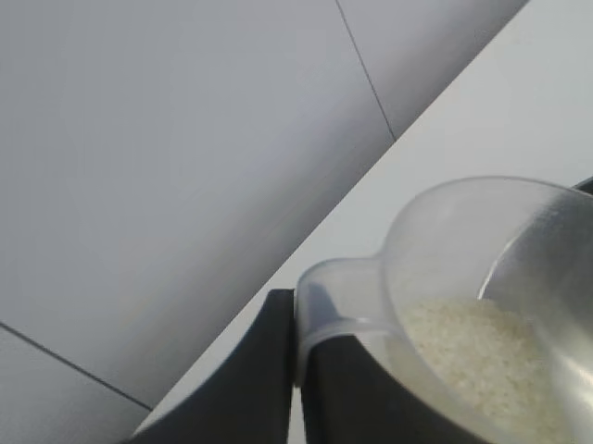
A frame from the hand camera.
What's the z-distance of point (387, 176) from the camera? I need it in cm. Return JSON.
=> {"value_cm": 44.9}
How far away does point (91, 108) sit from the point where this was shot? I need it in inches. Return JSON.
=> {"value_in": 14.8}
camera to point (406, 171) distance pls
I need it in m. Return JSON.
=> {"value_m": 0.440}
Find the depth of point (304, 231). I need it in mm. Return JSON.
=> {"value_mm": 545}
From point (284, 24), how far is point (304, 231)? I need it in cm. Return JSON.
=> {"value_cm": 22.1}
